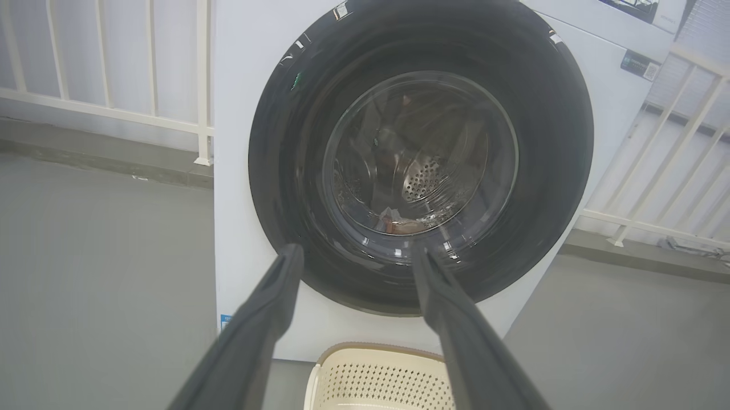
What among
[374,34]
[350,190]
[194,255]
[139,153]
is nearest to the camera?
[374,34]

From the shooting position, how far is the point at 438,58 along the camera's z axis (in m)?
0.33

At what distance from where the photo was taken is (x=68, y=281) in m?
0.62

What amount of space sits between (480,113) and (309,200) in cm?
26.9

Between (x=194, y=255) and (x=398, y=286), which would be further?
(x=194, y=255)

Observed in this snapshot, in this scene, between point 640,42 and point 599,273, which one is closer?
point 640,42

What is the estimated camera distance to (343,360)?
484 mm

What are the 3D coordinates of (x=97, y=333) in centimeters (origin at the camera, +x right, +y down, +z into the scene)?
(-53.8, 27.7, 53.0)

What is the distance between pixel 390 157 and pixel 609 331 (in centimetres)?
99.9

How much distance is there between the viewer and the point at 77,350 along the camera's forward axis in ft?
1.61

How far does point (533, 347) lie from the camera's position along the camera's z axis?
0.74 metres

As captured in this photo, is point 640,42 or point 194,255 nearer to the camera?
point 640,42

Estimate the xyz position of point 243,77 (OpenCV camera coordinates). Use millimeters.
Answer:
(-149, -147, 340)

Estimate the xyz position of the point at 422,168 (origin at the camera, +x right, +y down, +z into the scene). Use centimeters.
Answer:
(9.2, -4.5, 43.6)

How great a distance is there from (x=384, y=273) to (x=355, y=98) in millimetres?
268

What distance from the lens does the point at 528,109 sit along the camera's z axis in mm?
356

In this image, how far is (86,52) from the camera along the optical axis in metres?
0.95

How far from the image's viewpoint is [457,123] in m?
0.40

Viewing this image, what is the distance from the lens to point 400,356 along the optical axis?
19.64 inches

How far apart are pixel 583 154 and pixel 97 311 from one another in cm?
94.6

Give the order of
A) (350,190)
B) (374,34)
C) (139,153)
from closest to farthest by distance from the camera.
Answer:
(374,34)
(350,190)
(139,153)

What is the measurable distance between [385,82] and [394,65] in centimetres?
2.6

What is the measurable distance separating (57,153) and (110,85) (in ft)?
1.20
